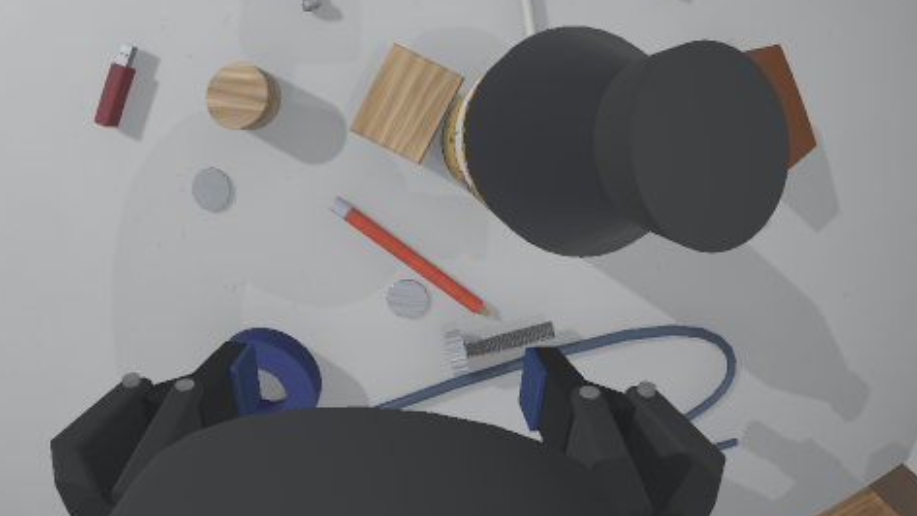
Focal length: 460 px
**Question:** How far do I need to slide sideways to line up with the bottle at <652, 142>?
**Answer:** Measured left/right from the fingertips, the bottle at <652, 142> sits 0.04 m right.

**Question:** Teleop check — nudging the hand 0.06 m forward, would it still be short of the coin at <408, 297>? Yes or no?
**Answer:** yes

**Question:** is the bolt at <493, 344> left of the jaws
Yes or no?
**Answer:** no

